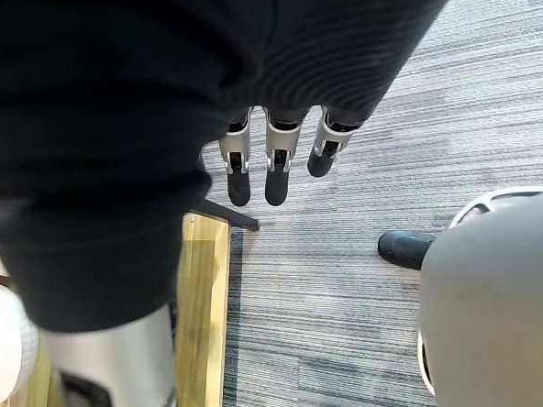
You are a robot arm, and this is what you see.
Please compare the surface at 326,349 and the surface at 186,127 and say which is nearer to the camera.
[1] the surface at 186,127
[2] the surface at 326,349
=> [1]
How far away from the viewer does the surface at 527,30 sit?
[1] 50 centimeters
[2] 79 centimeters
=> [1]
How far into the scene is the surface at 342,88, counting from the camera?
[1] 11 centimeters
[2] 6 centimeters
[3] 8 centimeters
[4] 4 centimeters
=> [3]
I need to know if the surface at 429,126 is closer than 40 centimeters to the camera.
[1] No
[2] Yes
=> [1]
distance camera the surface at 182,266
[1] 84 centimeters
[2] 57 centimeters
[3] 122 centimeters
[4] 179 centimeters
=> [2]
